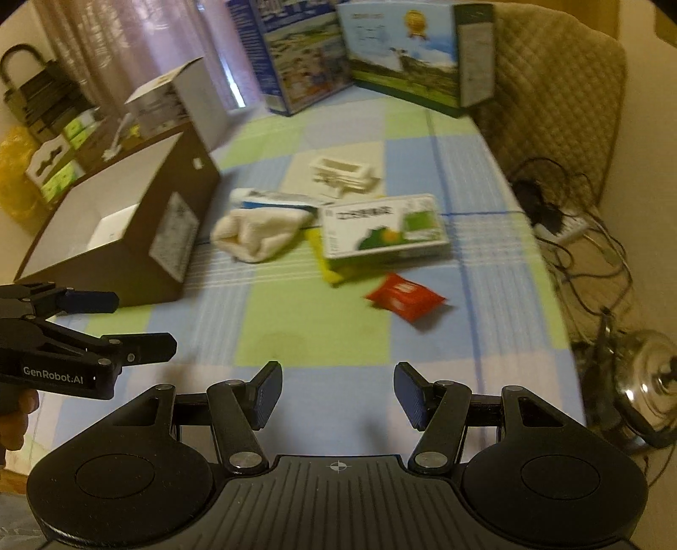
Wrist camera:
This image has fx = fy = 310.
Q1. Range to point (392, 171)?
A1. Roughly 38.9 centimeters.

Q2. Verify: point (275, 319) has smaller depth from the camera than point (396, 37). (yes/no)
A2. yes

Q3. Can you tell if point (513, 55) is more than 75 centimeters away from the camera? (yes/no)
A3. no

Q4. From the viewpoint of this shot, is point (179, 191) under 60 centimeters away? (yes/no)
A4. yes

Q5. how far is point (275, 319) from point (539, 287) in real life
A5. Roughly 25.8 centimeters in a straight line.

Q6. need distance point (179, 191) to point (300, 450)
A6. About 33.2 centimeters apart.

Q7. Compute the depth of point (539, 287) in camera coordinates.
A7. Estimated at 25.8 centimeters.

